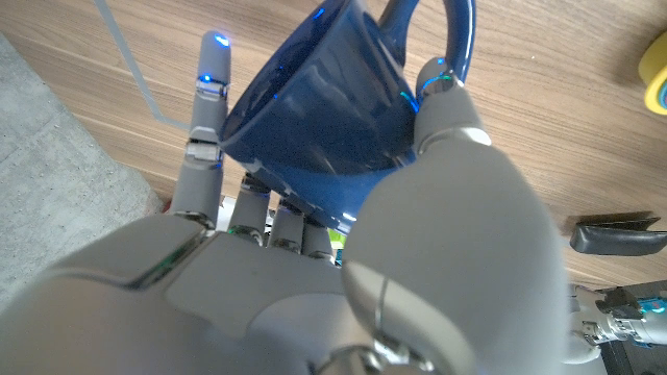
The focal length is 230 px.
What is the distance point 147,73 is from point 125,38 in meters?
0.05

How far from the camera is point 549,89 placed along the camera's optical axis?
0.932 feet

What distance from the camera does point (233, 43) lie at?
0.32m

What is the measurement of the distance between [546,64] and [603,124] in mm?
131

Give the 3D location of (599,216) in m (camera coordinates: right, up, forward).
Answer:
(0.514, -0.040, 0.438)

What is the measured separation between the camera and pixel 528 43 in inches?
9.91

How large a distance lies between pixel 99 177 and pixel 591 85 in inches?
40.39

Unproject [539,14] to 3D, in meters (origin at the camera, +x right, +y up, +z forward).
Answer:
(0.211, 0.166, 0.232)

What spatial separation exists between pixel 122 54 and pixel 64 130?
1.046 feet

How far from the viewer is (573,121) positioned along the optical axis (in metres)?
0.31

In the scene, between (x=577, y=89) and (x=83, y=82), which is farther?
(x=83, y=82)

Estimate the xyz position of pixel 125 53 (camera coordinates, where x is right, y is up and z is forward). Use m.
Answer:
(-0.324, 0.206, 0.368)

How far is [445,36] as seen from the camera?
0.865ft

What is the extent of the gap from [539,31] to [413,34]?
12.7 cm

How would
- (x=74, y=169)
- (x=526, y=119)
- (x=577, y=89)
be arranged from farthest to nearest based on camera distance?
(x=74, y=169) → (x=526, y=119) → (x=577, y=89)

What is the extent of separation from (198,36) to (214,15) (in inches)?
1.80

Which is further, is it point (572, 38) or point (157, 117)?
point (157, 117)

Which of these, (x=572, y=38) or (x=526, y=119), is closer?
(x=572, y=38)

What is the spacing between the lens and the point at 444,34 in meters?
0.26

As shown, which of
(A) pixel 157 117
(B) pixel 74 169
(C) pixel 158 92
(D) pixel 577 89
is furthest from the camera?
(B) pixel 74 169

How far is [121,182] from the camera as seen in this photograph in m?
0.72

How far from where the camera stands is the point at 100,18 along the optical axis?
12.99 inches

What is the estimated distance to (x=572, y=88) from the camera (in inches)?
10.95
